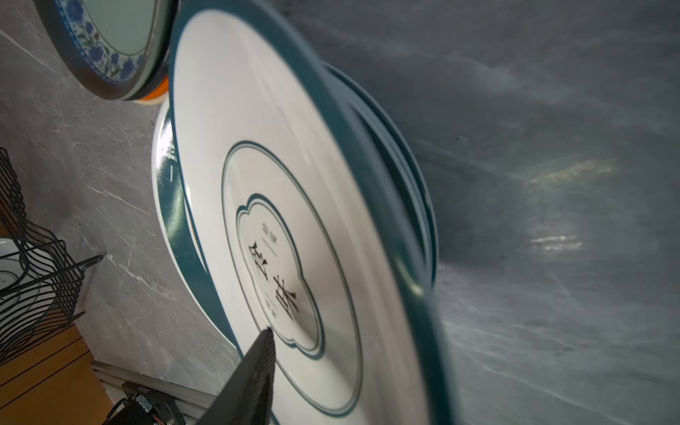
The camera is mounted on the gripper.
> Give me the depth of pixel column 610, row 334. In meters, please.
Around 0.096 m.
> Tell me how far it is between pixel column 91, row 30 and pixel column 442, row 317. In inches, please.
Around 10.2 in.
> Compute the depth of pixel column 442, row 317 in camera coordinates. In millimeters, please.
Around 127 mm.
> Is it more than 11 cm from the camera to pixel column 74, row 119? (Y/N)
Y.
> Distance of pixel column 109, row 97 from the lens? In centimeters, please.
Around 13.0 cm.
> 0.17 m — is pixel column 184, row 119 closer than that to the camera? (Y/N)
Y.
